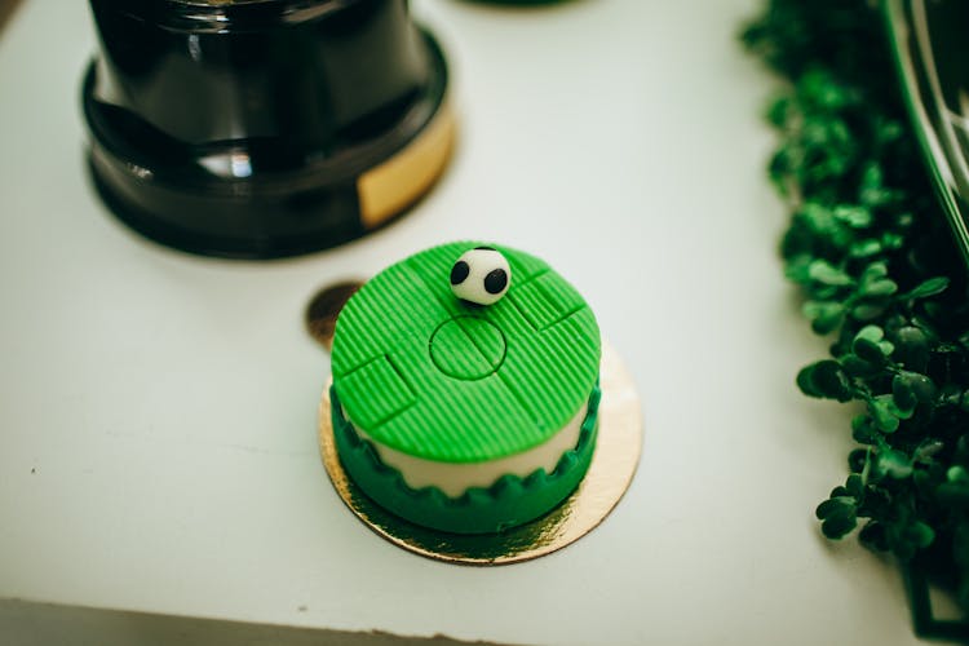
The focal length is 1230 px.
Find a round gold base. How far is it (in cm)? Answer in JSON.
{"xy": [541, 529], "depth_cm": 30.7}
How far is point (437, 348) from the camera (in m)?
0.295
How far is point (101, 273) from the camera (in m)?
0.359
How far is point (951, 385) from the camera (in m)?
0.301
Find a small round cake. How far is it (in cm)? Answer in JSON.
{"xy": [465, 389], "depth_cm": 28.7}
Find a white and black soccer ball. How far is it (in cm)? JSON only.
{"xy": [481, 275], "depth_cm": 29.6}
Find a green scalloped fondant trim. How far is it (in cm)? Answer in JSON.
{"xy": [474, 500], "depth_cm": 29.0}
